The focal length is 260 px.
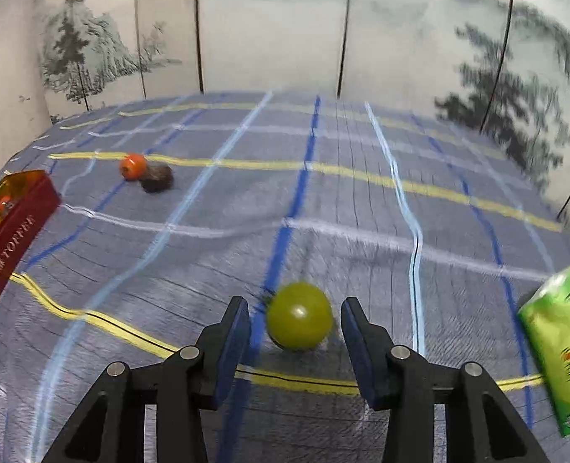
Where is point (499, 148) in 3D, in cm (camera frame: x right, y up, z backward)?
(49.3, 19.7, -41.6)

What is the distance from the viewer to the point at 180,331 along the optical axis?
141 mm

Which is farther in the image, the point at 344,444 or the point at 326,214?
the point at 326,214

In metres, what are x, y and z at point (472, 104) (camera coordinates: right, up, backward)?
(0.576, 0.401, -0.566)

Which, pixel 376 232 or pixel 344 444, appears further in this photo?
pixel 376 232

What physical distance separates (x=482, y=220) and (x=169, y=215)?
33.1cm

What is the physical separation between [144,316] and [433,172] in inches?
13.83

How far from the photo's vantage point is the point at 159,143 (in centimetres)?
32.9

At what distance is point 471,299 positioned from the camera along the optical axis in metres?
0.159

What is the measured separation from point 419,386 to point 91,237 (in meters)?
0.267

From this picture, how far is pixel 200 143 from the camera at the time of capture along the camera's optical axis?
321 mm

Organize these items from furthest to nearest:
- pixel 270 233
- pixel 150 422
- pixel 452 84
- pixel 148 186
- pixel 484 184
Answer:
pixel 452 84, pixel 484 184, pixel 148 186, pixel 270 233, pixel 150 422

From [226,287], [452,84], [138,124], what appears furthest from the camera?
[452,84]

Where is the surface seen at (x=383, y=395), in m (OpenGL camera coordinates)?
(0.028, -0.047, -0.058)

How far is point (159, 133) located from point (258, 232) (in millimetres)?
289

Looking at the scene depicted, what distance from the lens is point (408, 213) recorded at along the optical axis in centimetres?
22.9

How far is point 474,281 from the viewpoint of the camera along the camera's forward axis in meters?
0.170

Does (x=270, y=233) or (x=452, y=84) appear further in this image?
(x=452, y=84)

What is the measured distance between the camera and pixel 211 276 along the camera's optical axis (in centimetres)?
17.3

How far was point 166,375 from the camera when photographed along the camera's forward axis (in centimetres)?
6.2

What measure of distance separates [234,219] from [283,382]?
0.137 meters

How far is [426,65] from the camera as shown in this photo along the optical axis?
0.569m

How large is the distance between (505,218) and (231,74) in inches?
35.02
